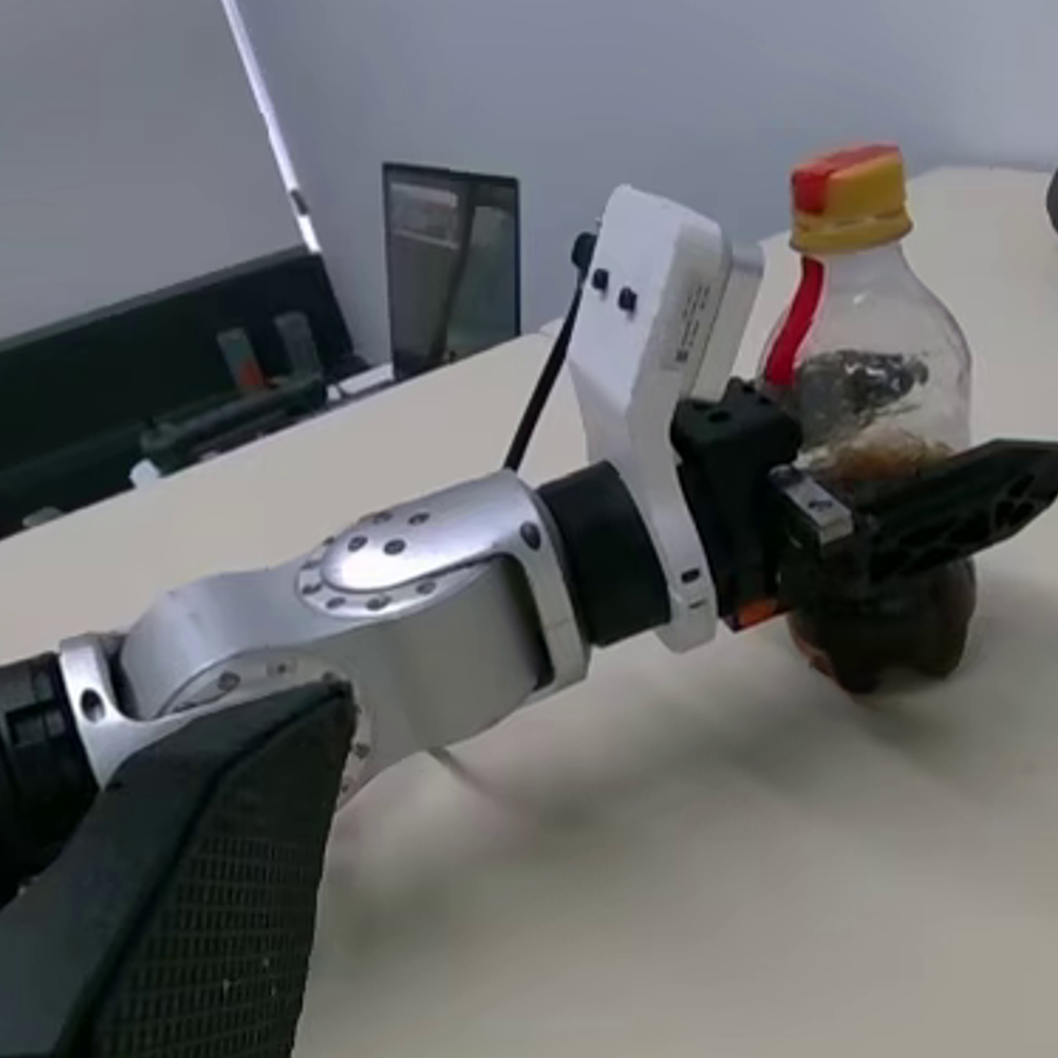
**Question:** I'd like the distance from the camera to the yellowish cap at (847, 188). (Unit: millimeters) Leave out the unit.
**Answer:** 280

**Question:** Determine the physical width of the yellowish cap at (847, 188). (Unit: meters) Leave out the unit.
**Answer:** 0.028

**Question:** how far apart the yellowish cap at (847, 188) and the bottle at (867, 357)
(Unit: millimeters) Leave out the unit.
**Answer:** 43

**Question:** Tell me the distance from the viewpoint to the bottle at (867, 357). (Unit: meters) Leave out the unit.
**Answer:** 0.298

